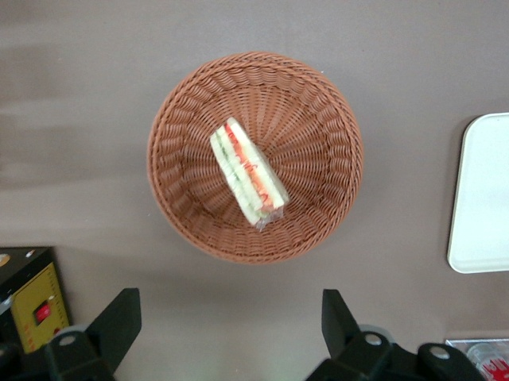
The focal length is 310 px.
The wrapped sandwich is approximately 5.5 cm in width.
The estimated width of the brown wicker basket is 29.2 cm.
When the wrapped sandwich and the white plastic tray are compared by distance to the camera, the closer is the wrapped sandwich.
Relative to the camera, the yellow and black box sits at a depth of 46.1 cm.
